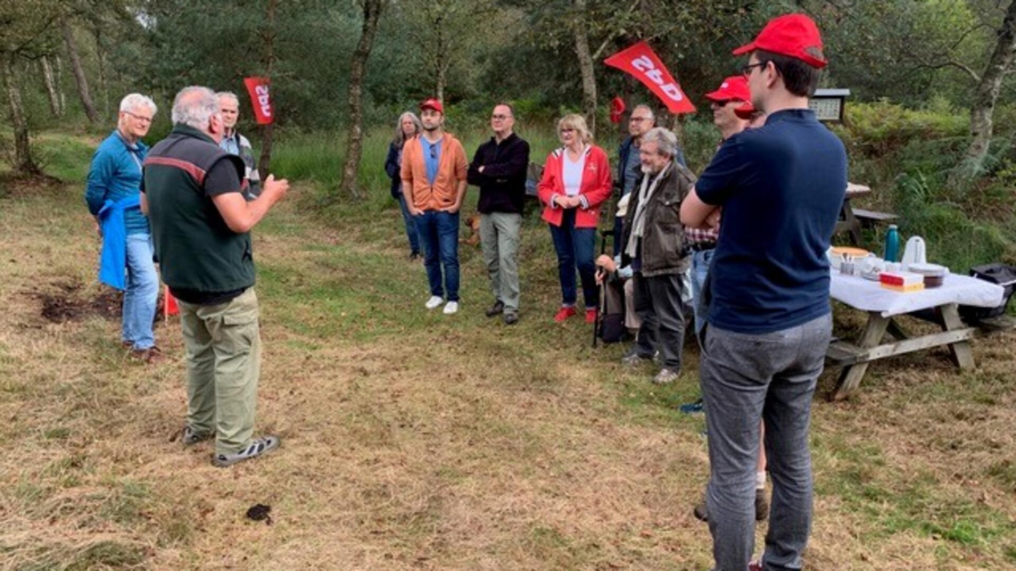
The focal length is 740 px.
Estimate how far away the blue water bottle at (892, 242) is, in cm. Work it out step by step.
Edges: (893, 223), (890, 262)
True size ≈ 23.8 cm
Size in pixels = √((893 - 890)² + (262 - 223)²) = 39 px
Depth = focal length · true size / size in pixels = 740 · 23.8 / 39 = 451.6 cm
